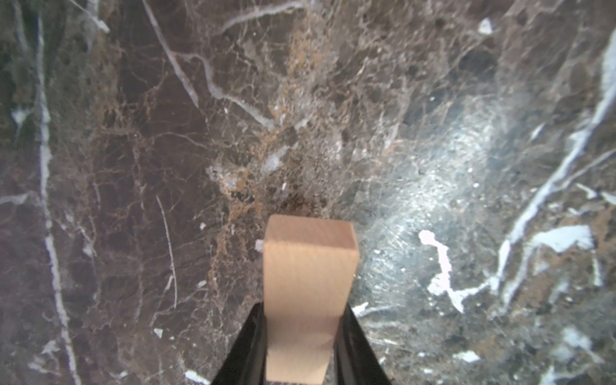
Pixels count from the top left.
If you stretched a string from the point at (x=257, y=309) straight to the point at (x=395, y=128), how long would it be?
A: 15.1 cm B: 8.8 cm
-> B
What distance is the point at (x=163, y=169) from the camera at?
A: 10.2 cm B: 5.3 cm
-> A
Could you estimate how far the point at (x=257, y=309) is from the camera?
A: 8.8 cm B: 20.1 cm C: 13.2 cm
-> A
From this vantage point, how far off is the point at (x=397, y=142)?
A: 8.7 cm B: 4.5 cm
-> A
